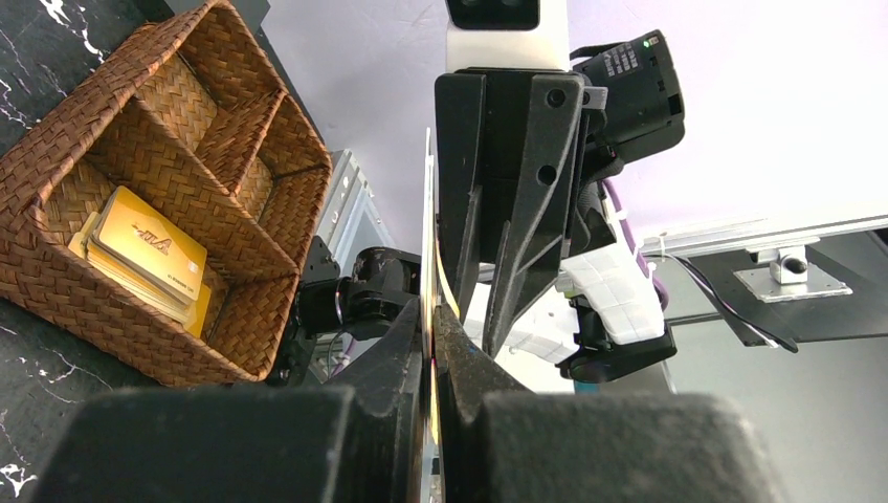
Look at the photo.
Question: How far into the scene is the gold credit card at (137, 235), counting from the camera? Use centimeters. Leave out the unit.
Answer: 31.9

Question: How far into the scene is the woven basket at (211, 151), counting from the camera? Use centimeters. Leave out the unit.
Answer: 39.7

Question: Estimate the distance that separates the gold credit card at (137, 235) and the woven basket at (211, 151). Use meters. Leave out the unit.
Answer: 0.111

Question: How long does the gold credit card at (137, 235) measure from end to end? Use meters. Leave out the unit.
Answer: 0.084

